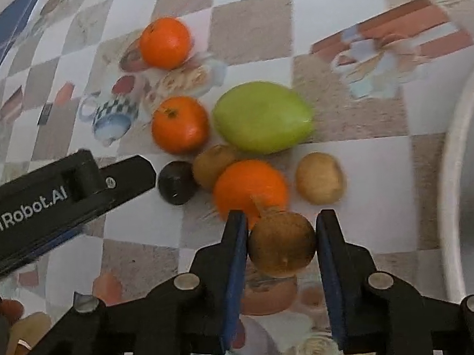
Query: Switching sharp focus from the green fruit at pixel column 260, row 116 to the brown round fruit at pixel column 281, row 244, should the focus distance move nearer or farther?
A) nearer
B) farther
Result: A) nearer
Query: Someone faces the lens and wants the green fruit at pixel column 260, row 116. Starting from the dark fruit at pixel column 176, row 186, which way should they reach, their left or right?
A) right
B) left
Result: B) left
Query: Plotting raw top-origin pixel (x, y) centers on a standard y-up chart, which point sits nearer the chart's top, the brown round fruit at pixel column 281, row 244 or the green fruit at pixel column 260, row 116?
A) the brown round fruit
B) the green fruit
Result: A) the brown round fruit
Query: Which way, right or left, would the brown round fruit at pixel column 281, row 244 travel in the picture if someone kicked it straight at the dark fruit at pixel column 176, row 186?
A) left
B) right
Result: A) left
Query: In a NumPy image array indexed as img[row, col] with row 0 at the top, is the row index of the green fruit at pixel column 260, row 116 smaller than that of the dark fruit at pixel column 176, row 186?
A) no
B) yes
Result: B) yes
